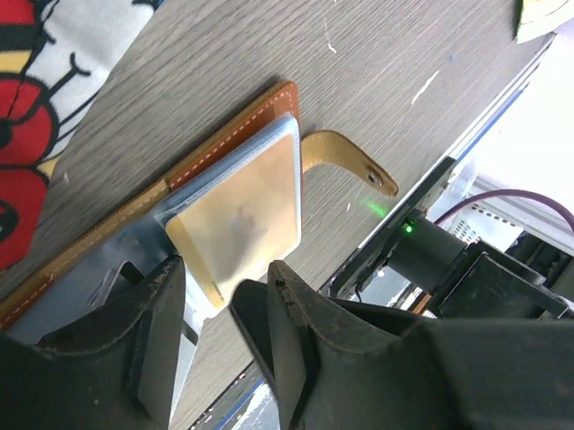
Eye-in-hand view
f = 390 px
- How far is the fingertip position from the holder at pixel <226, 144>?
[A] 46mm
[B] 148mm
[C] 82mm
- A
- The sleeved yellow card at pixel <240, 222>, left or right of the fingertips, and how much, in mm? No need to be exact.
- right: 6mm
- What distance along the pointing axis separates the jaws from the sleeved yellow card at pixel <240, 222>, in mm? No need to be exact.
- 11mm
